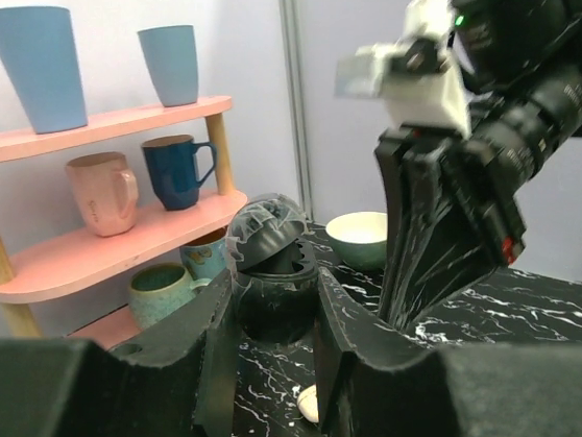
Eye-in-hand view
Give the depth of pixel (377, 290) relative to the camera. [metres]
0.742 metres.

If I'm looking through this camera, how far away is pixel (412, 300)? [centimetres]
26.2 centimetres.

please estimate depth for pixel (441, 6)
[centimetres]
20.4 centimetres.

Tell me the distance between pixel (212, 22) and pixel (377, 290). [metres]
0.621 metres.

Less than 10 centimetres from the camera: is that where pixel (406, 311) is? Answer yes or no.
No.

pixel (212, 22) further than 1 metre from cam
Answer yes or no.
No.

